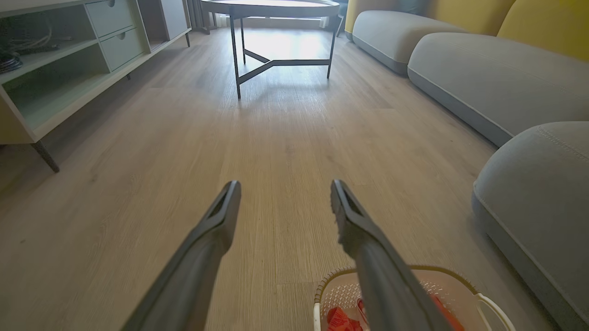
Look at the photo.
Which is further into the scene, the spot at <517, 259> or the spot at <349, 54>?

the spot at <349, 54>

What's the depth to the spot at <262, 89>?

1439 millimetres

Is it the spot at <452, 217> or the spot at <239, 167> that's farther from the camera?

the spot at <239, 167>

